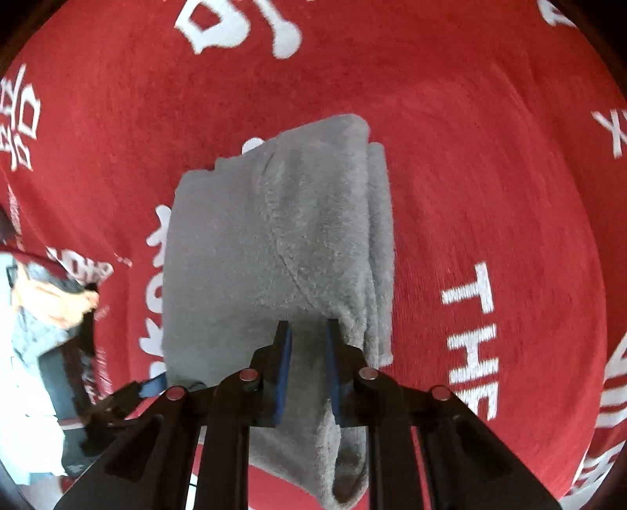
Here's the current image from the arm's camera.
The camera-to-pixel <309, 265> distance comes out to 13.8 centimetres.
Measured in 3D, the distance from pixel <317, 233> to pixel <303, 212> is 1.9 centimetres.
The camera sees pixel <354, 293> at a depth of 12.2 centimetres.
